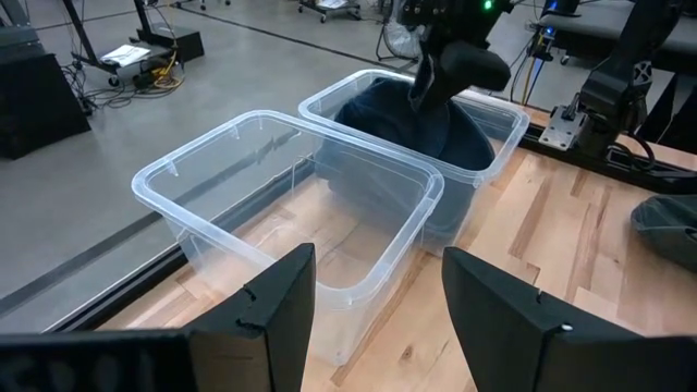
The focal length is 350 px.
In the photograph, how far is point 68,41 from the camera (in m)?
3.06

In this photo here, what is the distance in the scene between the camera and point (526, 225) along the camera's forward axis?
504 mm

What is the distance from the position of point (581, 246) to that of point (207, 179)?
490mm

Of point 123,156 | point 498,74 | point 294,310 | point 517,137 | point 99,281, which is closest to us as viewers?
point 294,310

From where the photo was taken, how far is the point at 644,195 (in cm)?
56.2

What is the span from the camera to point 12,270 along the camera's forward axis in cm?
142.5

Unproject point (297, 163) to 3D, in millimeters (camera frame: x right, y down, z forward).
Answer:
(-81, -53, 530)

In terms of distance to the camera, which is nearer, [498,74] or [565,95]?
[498,74]

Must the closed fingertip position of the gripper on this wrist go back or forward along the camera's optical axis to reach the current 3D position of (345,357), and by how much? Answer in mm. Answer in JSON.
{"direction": "forward", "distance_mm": 229}

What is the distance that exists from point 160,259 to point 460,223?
0.36 metres

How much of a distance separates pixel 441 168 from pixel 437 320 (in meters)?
0.17

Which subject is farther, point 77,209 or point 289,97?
point 289,97

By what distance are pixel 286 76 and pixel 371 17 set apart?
6.415ft

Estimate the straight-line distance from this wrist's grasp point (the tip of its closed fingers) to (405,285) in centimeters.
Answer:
32.8

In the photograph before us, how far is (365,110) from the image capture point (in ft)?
1.55

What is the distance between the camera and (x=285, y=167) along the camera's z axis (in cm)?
51.1

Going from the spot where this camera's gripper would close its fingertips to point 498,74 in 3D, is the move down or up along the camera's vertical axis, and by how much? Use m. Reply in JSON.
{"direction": "up", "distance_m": 0.135}

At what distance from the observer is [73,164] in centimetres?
197.6

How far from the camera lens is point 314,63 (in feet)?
10.54

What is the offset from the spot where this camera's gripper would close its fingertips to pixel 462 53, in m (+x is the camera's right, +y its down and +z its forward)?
(0.092, -0.153, 0.214)

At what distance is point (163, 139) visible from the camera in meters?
2.20

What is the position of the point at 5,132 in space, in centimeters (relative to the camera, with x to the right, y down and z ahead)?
(-188.9, -36.5, 191.0)

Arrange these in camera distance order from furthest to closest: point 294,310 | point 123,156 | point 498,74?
point 123,156 → point 498,74 → point 294,310

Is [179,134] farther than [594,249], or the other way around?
[179,134]

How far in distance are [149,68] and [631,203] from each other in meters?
3.31

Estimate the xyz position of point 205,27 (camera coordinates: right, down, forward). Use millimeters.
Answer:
(-1629, -1908, 3894)

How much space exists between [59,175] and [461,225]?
2.27 metres
